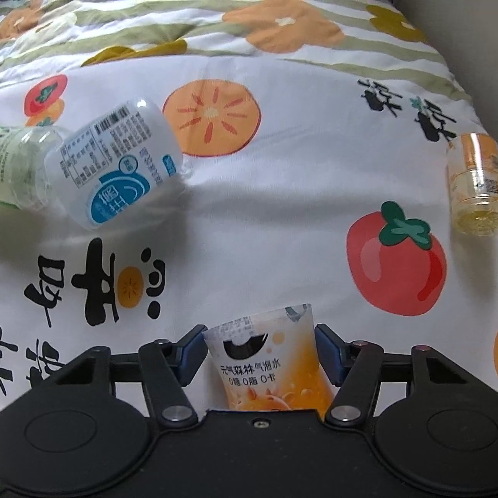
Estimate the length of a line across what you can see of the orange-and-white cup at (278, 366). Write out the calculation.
Actual span ~ 4.7 cm
Edges: (221, 380), (317, 357)
Span in pixels = sqrt((317 - 221)**2 + (380 - 357)**2) = 99 px
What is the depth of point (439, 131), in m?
0.237
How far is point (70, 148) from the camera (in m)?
0.123
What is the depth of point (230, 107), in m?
0.207
